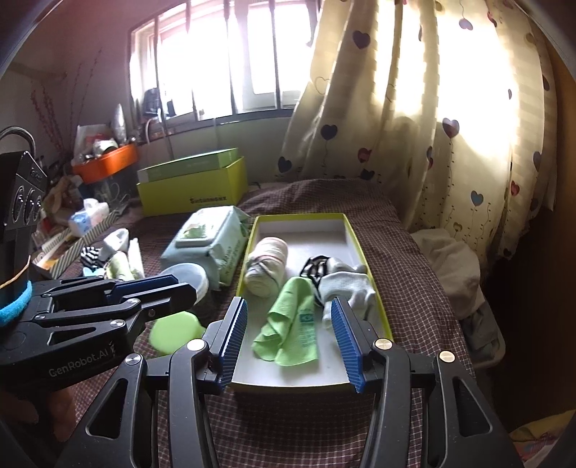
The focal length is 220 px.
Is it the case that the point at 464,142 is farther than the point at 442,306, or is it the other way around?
the point at 464,142

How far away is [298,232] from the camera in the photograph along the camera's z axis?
39.1 centimetres

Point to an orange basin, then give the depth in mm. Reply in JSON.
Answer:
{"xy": [107, 164], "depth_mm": 530}

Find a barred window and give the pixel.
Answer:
(223,61)

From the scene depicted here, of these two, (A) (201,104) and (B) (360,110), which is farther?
(A) (201,104)

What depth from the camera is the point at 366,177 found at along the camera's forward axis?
620mm

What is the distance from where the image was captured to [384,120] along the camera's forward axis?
1.569 feet

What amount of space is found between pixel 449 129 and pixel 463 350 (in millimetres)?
642

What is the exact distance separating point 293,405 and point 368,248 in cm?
26.6

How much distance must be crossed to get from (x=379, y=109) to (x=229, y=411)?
0.662m

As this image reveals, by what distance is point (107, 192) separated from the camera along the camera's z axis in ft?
1.960

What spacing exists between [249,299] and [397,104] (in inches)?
23.60

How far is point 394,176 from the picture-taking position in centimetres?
60.5

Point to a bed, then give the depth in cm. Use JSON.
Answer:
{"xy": [414, 288], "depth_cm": 26.0}

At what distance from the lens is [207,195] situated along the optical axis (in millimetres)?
481

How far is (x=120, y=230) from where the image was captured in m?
0.371

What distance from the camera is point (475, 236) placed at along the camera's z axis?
0.555 meters

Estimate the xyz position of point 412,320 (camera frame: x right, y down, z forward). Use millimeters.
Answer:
(153, 94, 229)

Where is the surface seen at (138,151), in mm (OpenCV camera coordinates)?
(-577, -359, 660)

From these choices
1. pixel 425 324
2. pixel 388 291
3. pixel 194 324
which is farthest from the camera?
pixel 388 291

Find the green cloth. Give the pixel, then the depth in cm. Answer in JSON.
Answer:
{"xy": [288, 331], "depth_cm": 21.3}
